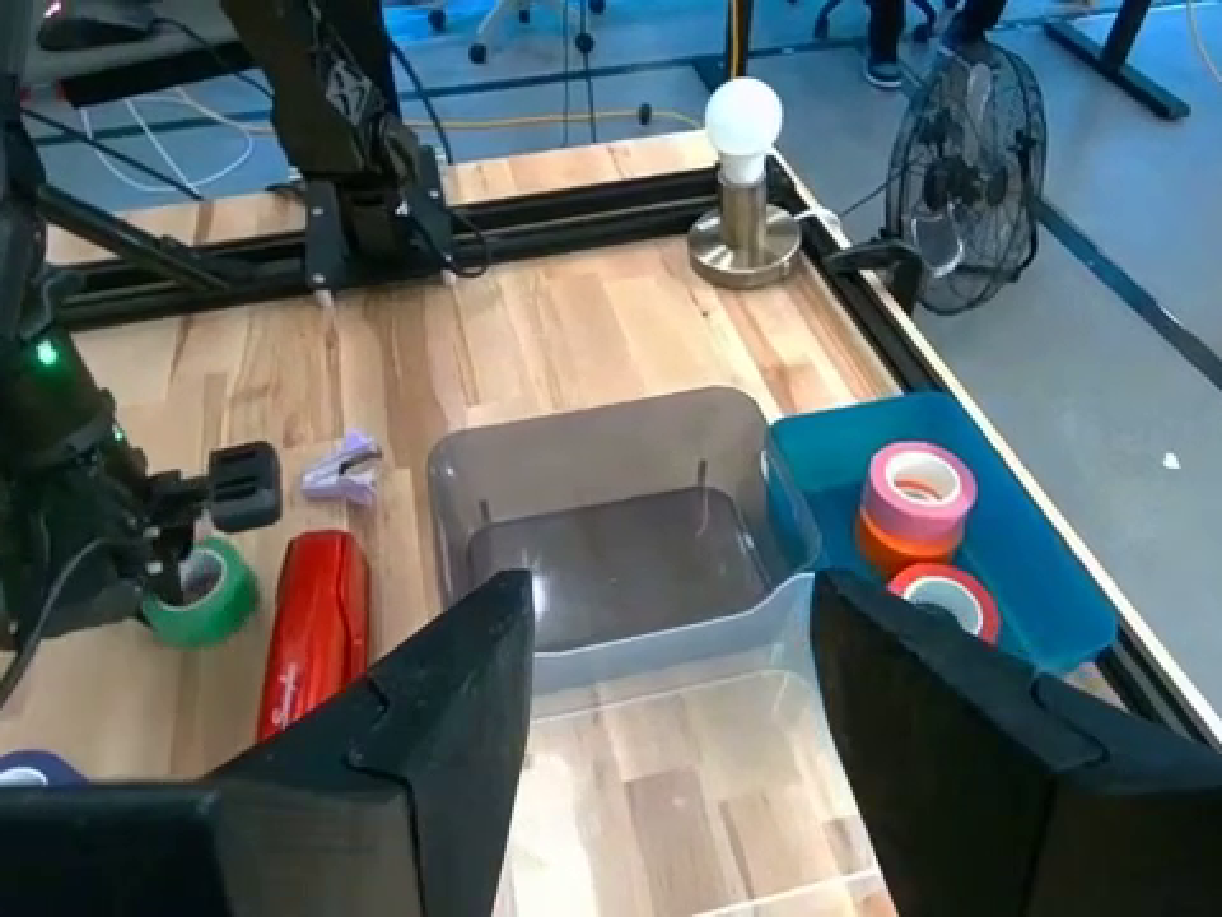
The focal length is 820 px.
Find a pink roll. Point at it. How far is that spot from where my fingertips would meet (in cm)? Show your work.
Where the fingertips would meet: pixel (685, 597), depth ~ 10.9 cm
Pink roll: pixel (922, 482), depth ~ 50.1 cm
Forward = object depth - fingertip depth = 50.1 - 10.9 = 39.2 cm
Right of the fingertips ~ 18.3 cm
Down from the fingertips ~ -0.3 cm
Distance = sqrt(forward**2 + right**2 + down**2) = sqrt(39.2**2 + 18.3**2 + (-0.3)**2) = 43.3 cm
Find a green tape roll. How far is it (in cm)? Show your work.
Pixel: (197, 622)
Edge pixels: (163, 641), (242, 562)
Apparent span = sqrt((242 - 163)**2 + (641 - 562)**2) = 112 px
Real span ~ 6.2 cm
Distance = focal length * real span / apparent span = 820 * 6.2 / 112 = 45.4 cm
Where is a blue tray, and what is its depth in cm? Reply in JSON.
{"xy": [1057, 610], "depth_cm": 43.9}
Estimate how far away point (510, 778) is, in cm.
9.1
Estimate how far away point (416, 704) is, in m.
0.07
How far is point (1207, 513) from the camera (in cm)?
160.1
